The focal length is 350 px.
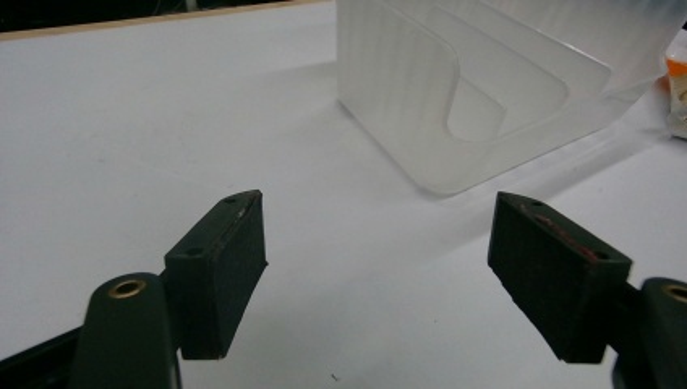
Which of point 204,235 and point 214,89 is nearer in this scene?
point 204,235

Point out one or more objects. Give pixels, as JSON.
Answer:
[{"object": "container", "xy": [488, 89]}]

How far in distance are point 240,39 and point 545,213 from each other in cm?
32.1

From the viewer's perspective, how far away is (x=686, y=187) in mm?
255

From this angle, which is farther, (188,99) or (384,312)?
(188,99)

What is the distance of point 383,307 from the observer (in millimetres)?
171

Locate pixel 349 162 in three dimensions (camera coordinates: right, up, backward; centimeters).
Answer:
(0.4, 2.1, -23.4)

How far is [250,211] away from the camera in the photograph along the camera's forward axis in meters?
0.09

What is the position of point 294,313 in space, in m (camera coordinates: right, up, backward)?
(-0.023, -0.055, -0.164)

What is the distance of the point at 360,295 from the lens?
0.17m

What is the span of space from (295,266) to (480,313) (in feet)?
0.31

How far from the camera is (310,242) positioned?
191 millimetres

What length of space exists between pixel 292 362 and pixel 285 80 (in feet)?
0.72

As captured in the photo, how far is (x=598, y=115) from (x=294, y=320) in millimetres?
259

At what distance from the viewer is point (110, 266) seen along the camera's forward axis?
0.556ft

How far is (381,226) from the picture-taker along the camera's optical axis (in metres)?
0.20

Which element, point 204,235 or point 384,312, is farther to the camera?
point 384,312

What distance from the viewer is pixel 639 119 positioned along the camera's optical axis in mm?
311
